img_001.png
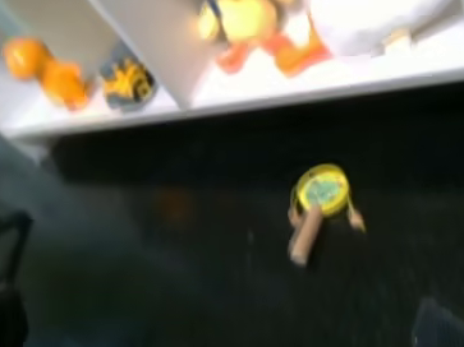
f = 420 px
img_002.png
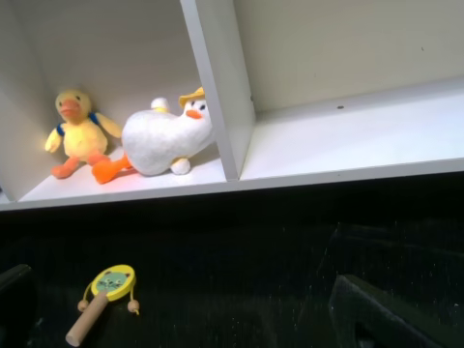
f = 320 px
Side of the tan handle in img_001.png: right.
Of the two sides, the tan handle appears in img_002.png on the left.
